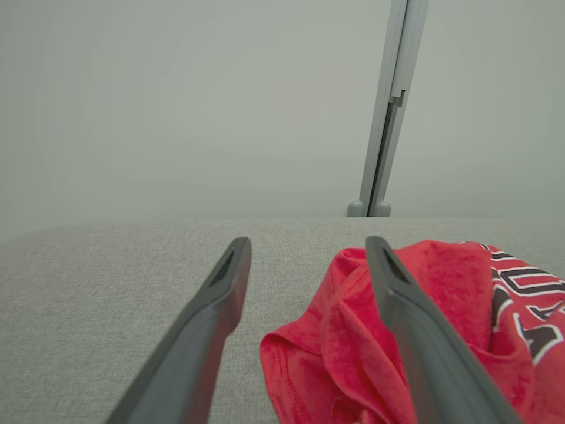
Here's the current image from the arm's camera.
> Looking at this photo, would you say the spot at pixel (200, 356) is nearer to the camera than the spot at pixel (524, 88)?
yep
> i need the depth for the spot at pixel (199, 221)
391 millimetres
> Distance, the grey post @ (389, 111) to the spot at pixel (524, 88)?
310 millimetres
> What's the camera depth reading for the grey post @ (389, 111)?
641 millimetres
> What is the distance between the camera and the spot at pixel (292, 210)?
744 millimetres
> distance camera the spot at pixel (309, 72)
590 millimetres
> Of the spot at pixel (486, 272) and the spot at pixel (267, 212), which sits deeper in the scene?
the spot at pixel (267, 212)
